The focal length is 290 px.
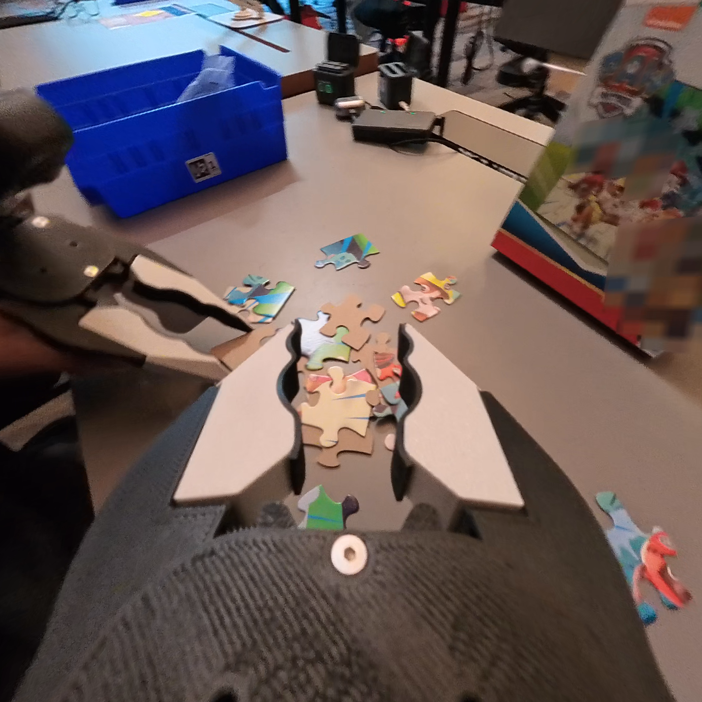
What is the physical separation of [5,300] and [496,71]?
366.9cm

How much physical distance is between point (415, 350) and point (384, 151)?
1.619ft

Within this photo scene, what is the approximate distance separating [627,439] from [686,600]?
94 mm

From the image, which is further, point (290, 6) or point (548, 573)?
point (290, 6)

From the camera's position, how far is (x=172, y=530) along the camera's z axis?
0.056 meters

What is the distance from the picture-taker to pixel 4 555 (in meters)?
0.194

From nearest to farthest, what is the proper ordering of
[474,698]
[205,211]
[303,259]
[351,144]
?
[474,698] < [303,259] < [205,211] < [351,144]

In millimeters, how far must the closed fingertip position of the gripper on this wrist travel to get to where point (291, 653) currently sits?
126

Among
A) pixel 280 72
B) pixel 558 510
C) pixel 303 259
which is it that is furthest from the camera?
pixel 280 72

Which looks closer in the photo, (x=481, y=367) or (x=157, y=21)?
(x=481, y=367)

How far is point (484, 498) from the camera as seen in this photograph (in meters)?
0.062

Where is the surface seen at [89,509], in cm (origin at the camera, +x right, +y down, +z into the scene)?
(-20.2, 12.2, 22.7)

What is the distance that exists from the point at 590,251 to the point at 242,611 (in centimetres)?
33.5

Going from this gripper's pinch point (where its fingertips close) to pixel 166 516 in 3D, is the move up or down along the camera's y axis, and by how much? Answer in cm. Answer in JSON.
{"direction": "down", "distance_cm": 4.7}

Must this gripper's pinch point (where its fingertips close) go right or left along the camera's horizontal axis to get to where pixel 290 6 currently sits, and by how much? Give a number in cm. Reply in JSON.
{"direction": "left", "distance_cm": 24.0}

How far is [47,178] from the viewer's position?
6.06 inches

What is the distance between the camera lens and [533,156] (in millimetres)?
451

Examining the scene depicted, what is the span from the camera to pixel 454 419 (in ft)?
0.266

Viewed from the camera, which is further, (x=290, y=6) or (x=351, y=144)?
(x=290, y=6)

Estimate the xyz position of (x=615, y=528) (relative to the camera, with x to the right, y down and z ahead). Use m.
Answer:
(0.171, 0.115, 0.191)

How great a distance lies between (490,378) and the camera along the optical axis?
252 millimetres

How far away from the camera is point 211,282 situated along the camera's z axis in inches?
13.02

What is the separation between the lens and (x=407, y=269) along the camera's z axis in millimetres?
331

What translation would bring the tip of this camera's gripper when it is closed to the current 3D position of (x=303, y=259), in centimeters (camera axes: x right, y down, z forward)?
(-5.6, -9.4, 19.4)

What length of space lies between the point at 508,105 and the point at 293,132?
2.119m

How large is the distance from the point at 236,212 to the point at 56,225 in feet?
0.783

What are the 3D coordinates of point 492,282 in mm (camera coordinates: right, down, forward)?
(150, -73, 313)
